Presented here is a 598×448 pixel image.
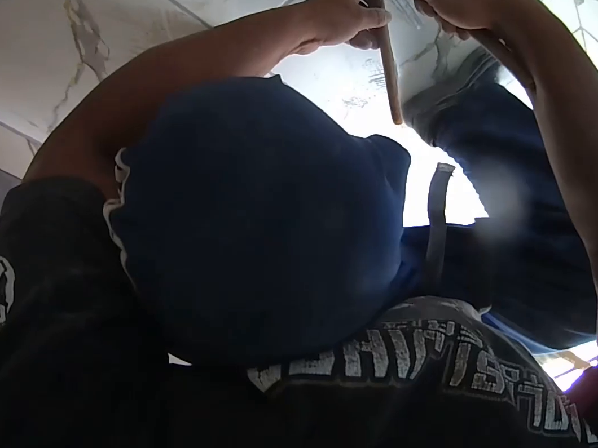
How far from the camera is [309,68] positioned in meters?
0.524

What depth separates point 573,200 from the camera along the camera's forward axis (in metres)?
0.224

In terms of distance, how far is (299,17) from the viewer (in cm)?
29.2

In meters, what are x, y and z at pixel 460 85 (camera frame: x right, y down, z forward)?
(0.287, -0.243, 0.536)

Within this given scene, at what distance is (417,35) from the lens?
1.556 feet

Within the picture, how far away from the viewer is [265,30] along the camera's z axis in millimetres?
274

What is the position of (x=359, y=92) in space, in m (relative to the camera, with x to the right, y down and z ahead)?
(0.106, -0.231, 0.575)

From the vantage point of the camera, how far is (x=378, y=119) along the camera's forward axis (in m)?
0.627

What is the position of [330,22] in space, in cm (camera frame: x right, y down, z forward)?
(2.9, -20.3, 30.9)

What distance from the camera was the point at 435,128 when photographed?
571 mm

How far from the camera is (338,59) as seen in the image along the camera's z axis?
0.513m

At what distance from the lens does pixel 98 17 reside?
358mm
